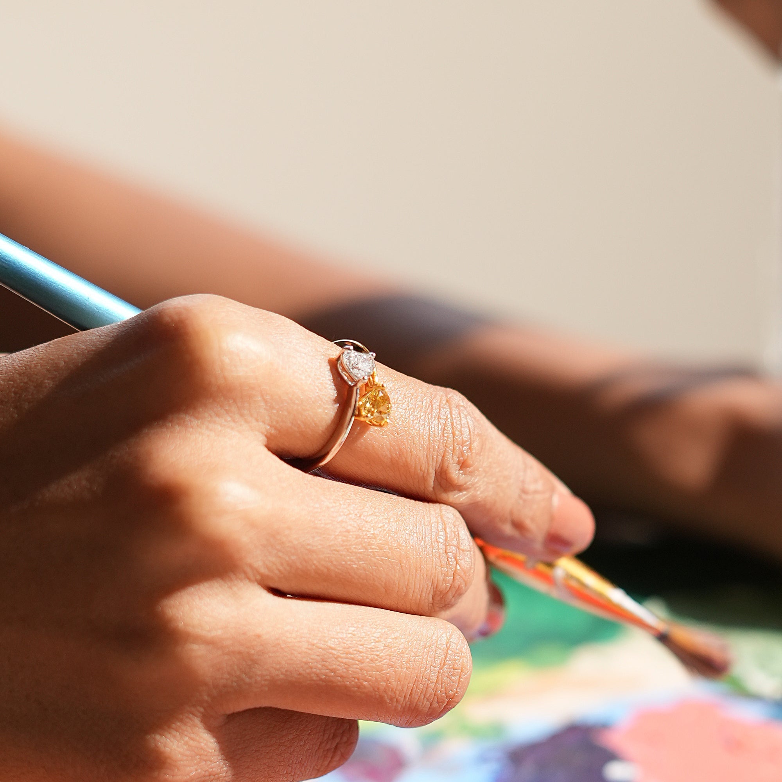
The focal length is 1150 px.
which one closer to camera, the paintbrush at x=611, y=606 or the ring at x=356, y=400? Answer: It's the ring.
How far is it from the paintbrush at x=611, y=606 over to the ring at x=356, y=400? Answer: About 6.9 cm apart.
how long is the ring at x=356, y=400 Answer: Estimated 1.8 cm.
